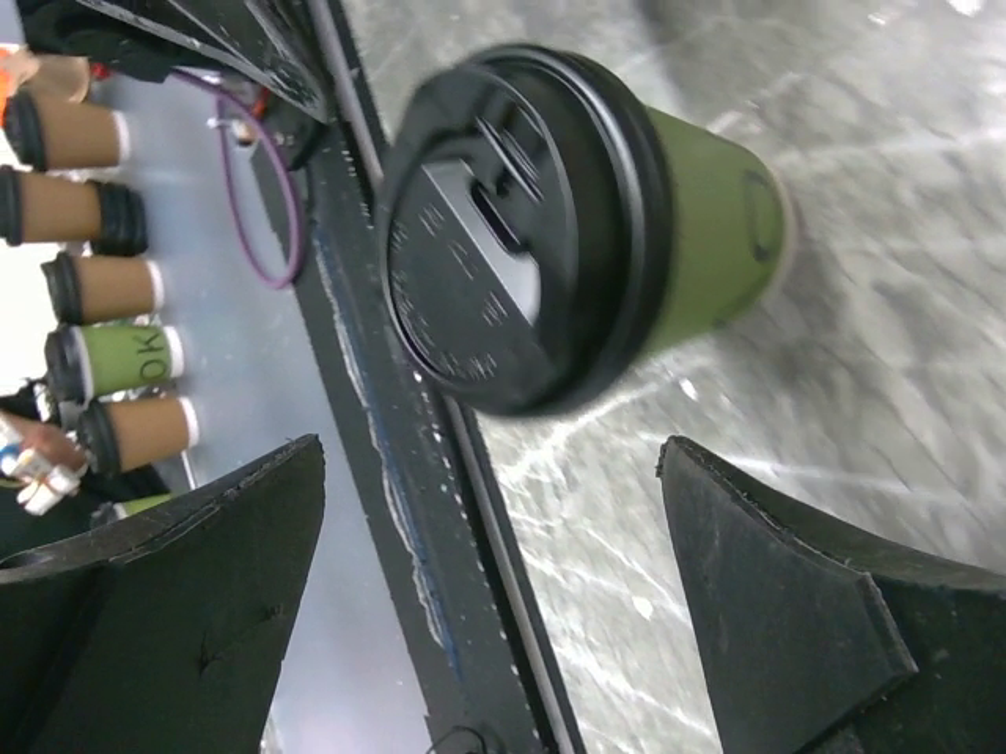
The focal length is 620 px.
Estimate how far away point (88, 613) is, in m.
0.068
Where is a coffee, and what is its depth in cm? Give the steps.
Pixel: (96, 289)
Edges: (102, 256), (102, 321)
Apparent size = 321 - 256 = 65 px
Real size ≈ 7.3 cm
Depth = focal length × real size / apparent size = 620 × 7.3 / 65 = 69.6 cm
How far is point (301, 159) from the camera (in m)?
0.424
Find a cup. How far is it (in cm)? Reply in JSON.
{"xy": [571, 231], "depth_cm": 11.9}
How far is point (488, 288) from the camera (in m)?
0.140
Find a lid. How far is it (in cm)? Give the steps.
Pixel: (508, 212)
Edges: (428, 82), (592, 396)
Apparent size = √((592 - 428)² + (396 - 82)²) = 354 px
Real size ≈ 8.1 cm
Depth = focal length × real size / apparent size = 620 × 8.1 / 354 = 14.2 cm
